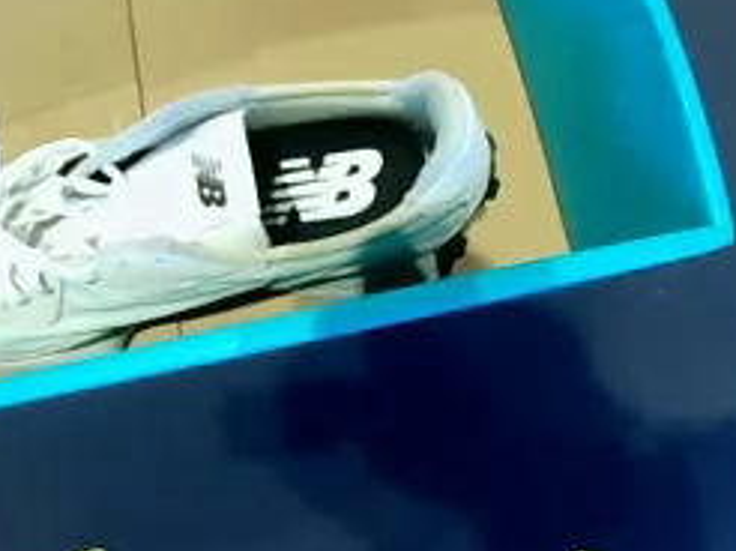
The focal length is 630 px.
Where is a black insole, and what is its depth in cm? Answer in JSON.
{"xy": [336, 175], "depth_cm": 27.4}
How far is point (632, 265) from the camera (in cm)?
18.5
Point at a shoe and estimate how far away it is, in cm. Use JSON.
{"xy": [243, 196], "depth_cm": 21.4}
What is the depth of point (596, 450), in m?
0.32
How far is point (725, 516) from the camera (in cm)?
32.5
